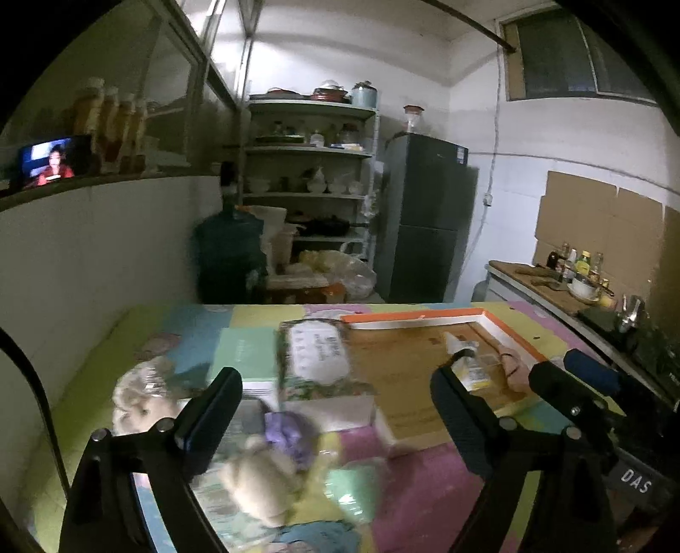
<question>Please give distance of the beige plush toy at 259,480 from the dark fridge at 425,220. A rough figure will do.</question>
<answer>81 inches</answer>
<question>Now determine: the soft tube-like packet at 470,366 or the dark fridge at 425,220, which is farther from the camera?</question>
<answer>the dark fridge</answer>
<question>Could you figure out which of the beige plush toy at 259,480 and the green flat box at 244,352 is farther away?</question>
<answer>the green flat box</answer>
